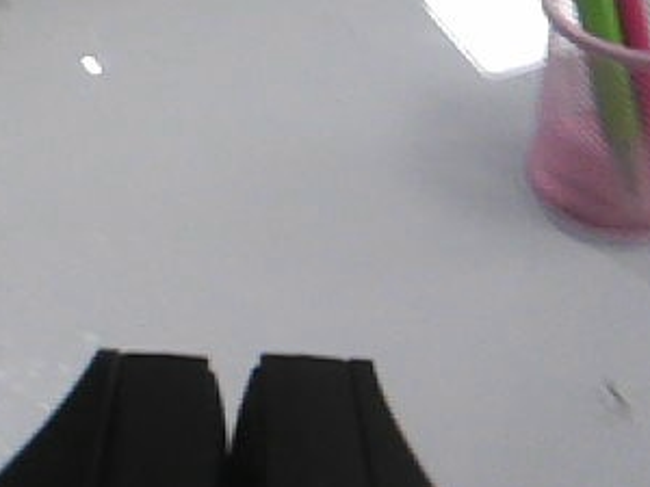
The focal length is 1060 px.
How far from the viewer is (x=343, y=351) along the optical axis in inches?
17.14

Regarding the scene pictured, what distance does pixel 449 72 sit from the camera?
1.833ft

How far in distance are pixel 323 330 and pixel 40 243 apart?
139 millimetres

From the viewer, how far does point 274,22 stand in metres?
0.594

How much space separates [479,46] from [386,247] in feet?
0.512

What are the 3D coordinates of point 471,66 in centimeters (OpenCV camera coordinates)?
(7.6, -9.3, 56.2)

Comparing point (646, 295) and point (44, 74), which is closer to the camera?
point (646, 295)

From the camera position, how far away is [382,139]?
524mm

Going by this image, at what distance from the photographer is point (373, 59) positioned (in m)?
0.569

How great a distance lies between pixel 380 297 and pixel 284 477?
363 mm

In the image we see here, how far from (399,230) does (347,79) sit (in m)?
0.113

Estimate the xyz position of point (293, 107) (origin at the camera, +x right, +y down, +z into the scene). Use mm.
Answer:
(-16, -70, 542)

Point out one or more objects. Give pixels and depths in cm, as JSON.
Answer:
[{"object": "holder", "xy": [648, 89], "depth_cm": 41.7}]

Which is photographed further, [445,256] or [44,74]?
[44,74]

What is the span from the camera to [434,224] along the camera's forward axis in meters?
0.484

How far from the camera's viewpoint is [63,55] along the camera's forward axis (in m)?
0.576

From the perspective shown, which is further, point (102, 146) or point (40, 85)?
point (40, 85)

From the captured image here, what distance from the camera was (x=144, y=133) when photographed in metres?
0.531
